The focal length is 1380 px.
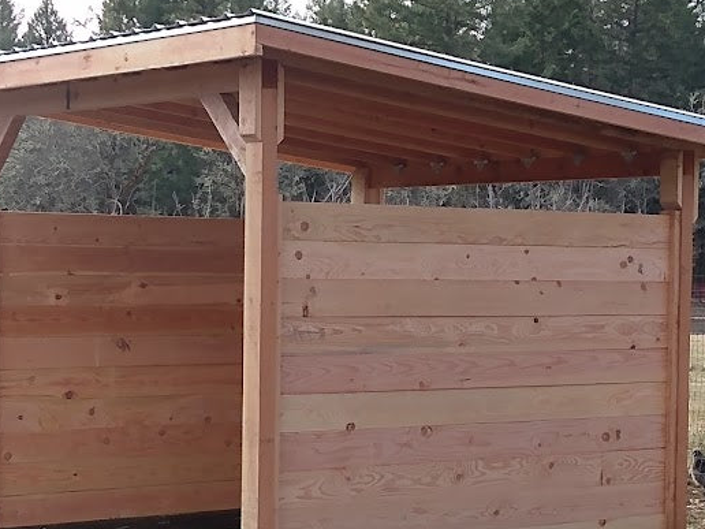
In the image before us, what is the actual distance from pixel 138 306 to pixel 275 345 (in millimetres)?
1945

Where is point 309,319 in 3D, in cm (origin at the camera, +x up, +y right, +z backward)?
(-22, -18, -563)

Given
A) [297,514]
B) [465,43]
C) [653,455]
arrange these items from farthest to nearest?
[465,43]
[653,455]
[297,514]

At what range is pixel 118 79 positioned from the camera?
249 inches

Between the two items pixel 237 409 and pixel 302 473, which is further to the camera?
pixel 237 409

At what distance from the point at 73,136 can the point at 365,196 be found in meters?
20.8

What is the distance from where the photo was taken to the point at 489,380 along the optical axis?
611 cm

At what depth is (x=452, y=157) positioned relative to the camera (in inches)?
311

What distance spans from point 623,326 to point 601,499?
2.74 feet

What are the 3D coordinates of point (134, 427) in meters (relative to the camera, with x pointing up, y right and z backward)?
(-0.86, -1.15, -7.27)

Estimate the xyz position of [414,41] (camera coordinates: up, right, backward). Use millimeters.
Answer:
(4915, 1379, -30764)

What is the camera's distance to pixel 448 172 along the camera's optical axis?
8.02 metres

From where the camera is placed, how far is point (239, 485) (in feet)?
25.3

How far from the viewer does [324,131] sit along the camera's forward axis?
7.25 m

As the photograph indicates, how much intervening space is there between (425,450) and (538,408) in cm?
65

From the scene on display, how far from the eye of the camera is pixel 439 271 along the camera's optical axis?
6.00 meters

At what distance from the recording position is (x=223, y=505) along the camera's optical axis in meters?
7.57

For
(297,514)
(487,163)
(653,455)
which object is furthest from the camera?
(487,163)

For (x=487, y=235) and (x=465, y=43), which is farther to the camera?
(x=465, y=43)

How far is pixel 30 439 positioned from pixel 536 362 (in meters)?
2.61

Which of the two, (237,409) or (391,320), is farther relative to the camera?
(237,409)

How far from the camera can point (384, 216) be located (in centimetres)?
583

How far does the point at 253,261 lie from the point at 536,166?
2.60m
